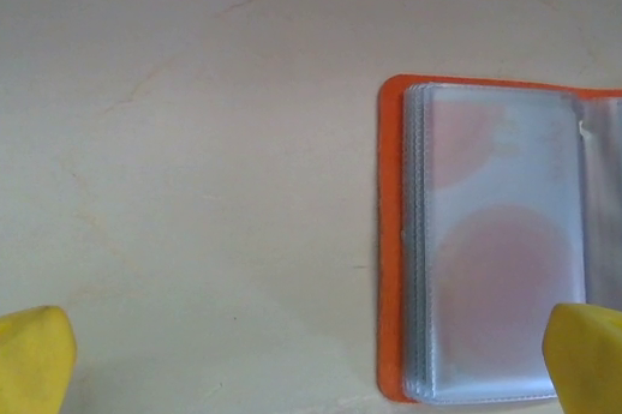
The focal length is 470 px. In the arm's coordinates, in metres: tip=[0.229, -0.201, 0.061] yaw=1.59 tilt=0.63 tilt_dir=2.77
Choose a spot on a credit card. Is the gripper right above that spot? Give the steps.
Credit card: pixel (503, 274)
Spot straight below the gripper: (266, 293)
Offset right in the picture: about 0.071 m
Offset up in the picture: about 0.004 m
Picture right, in the arm's axes = (cos(yaw), sin(yaw)) = (cos(1.59), sin(1.59)) = (-0.019, 1.000)
Picture up, in the arm's axes = (-sin(yaw), cos(yaw)) = (-1.000, -0.019)
Move = offset right * picture right + offset up * picture up = 0.071 * (-0.019, 1.000) + 0.004 * (-1.000, -0.019) = (-0.005, 0.071) m
New position = tip + move = (0.229, -0.201) + (-0.005, 0.071) = (0.224, -0.130) m
Distance to move = sqrt((-0.005)^2 + 0.071^2) = 0.071 m
Lined up (within 0.02 m)? 0.071 >= 0.02, so no
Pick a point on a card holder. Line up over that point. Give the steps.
Card holder: pixel (491, 240)
Spot straight below the gripper: (266, 293)
Offset right in the picture: about 0.067 m
Offset up in the picture: about 0.014 m
Picture right, in the arm's axes = (cos(yaw), sin(yaw)) = (cos(1.59), sin(1.59)) = (-0.019, 1.000)
Picture up, in the arm's axes = (-sin(yaw), cos(yaw)) = (-1.000, -0.019)
Move = offset right * picture right + offset up * picture up = 0.067 * (-0.019, 1.000) + 0.014 * (-1.000, -0.019) = (-0.015, 0.067) m
New position = tip + move = (0.229, -0.201) + (-0.015, 0.067) = (0.214, -0.134) m
Distance to move = sqrt((-0.015)^2 + 0.067^2) = 0.069 m
Lined up already (within 0.02 m)? 0.069 >= 0.02, so no
